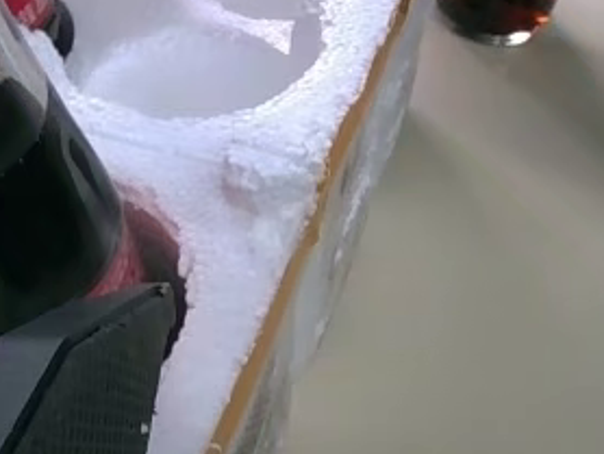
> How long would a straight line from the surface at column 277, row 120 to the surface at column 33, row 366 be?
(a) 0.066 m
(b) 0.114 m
b
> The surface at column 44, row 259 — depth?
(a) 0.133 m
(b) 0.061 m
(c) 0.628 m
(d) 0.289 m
a
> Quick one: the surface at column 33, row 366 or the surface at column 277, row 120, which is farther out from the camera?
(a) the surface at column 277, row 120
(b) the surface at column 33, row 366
a
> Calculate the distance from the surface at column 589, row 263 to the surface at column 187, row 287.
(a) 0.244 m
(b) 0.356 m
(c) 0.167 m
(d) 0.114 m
c
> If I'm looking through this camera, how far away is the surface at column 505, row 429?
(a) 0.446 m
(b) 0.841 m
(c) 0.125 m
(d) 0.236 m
d
